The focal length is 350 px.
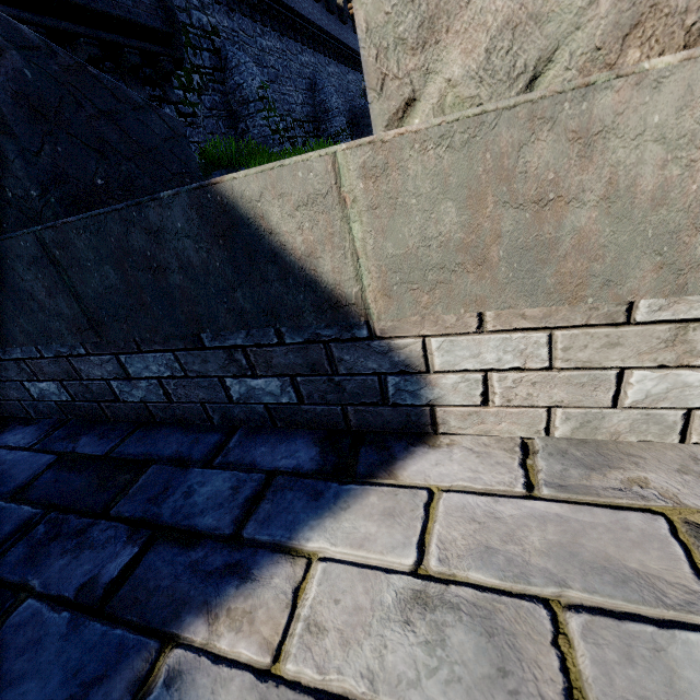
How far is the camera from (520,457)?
3.99ft

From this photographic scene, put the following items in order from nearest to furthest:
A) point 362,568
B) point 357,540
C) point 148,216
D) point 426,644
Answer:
point 426,644, point 362,568, point 357,540, point 148,216

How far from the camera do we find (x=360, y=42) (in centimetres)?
107

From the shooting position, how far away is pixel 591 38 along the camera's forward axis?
909 millimetres

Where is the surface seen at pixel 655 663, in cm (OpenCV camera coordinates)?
(62, 63, 71)

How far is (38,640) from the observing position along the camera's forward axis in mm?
1017

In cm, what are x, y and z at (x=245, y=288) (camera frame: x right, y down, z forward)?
(-38, -23, 128)

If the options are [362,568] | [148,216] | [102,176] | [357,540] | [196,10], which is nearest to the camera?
[362,568]

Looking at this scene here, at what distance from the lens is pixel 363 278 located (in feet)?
3.72

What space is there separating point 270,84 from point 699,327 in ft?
73.9

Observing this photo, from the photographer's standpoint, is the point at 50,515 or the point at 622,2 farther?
the point at 50,515

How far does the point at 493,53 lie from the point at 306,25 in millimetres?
28199

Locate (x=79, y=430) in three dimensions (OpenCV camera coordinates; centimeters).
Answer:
(-158, 47, 204)

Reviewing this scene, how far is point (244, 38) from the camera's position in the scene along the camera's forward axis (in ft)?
53.1

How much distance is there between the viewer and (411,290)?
111 centimetres

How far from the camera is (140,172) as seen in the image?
2.18 m

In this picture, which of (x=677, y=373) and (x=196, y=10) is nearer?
(x=677, y=373)

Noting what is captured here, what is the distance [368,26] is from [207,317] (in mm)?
1100

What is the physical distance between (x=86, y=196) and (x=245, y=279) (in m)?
1.33

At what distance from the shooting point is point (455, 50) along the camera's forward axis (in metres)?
1.00

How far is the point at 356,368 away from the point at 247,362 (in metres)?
0.48

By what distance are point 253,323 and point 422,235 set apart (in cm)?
72

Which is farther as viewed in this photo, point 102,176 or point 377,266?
point 102,176
